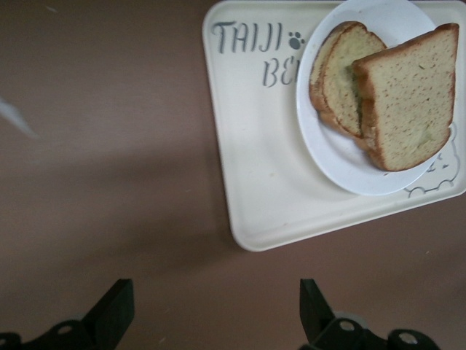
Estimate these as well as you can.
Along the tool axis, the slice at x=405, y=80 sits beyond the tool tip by 0.138 meters.
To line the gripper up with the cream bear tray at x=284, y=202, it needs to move 0.067 meters to the right.
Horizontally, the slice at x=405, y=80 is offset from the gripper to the right.
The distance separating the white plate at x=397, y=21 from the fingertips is 0.348 meters.
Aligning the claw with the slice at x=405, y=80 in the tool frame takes 0.185 meters to the right and 0.151 meters up.
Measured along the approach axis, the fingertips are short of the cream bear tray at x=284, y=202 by 0.168 meters.
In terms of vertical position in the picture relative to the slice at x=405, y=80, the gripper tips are further down.
